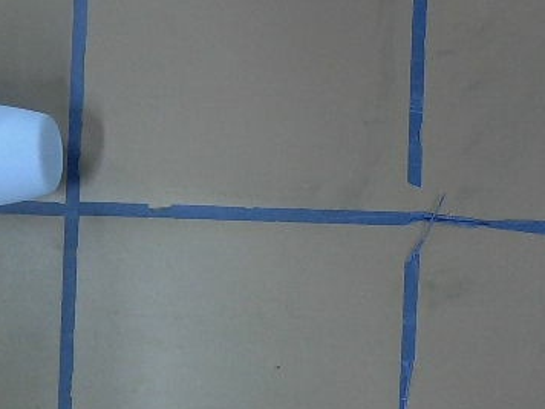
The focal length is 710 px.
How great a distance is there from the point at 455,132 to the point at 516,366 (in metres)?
0.174

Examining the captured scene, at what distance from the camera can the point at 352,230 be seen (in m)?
0.506

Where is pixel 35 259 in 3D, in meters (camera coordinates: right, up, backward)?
(-0.168, -0.039, -0.527)

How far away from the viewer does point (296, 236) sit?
1.672ft

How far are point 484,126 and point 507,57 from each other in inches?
2.04

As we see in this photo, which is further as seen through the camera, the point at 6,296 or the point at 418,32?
the point at 6,296

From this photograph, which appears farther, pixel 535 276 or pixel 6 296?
pixel 6 296

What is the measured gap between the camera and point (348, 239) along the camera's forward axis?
19.93 inches

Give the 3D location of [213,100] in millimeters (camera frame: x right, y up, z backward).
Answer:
(-42, 74, -511)

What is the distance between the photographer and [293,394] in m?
0.514

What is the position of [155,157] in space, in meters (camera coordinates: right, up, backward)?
(-0.083, 0.034, -0.517)

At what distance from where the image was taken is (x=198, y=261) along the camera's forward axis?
516 mm

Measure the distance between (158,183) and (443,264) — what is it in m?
0.211

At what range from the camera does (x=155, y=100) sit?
1.690 feet

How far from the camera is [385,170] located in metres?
0.502

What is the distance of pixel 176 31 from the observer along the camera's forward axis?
512 millimetres

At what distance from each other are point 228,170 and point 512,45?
0.725ft

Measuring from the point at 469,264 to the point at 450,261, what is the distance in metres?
0.013

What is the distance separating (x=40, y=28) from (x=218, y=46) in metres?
0.127

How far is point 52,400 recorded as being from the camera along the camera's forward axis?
530 mm

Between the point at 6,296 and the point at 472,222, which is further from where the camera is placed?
the point at 6,296
